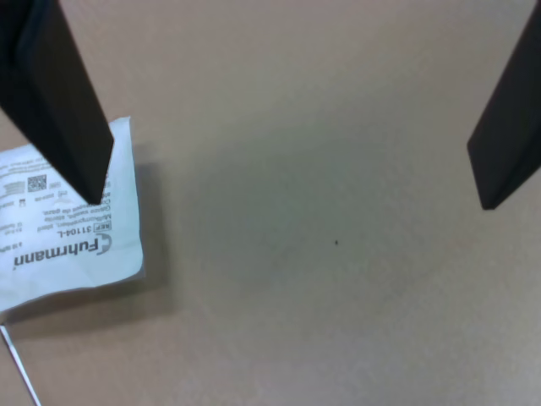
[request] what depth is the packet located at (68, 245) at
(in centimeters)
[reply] 22.0 cm.
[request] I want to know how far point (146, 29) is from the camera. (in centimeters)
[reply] 33.8 cm.
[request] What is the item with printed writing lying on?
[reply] It is lying on a plain brownish surface.
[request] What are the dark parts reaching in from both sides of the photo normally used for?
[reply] They are used for gripping and holding objects.
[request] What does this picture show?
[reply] A white printed Fuhrmann packet lies on a plain brown surface, with a thin pale stick-like object near it and two black gripper fingers at the top corners.
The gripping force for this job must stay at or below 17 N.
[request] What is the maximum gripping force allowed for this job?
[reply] 17 N
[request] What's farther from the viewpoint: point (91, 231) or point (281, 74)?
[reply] Point (281, 74).
